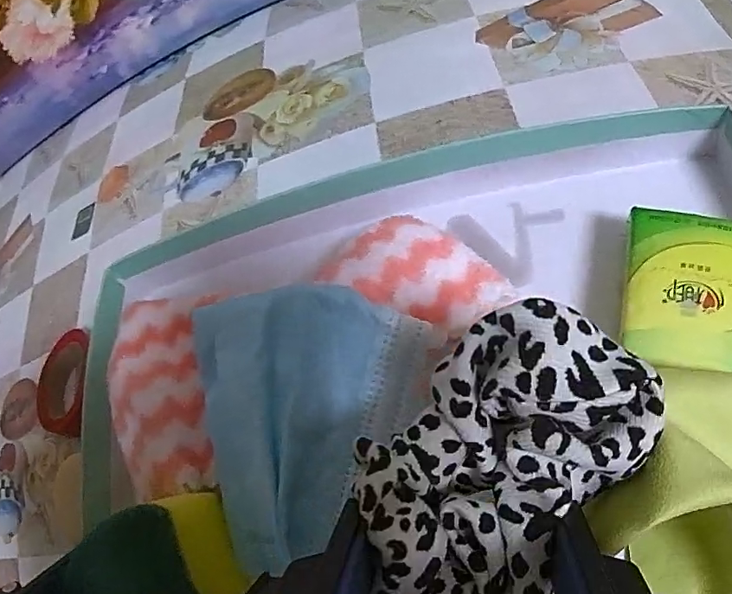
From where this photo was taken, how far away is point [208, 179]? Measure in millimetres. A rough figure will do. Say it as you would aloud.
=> two hundred eighty-nine millimetres
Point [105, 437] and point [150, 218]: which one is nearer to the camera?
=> point [105, 437]
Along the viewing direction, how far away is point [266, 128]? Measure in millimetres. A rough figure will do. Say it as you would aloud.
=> two hundred eighty-eight millimetres
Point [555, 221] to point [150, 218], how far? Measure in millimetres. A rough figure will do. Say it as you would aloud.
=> two hundred twenty-five millimetres
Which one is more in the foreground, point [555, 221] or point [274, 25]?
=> point [555, 221]
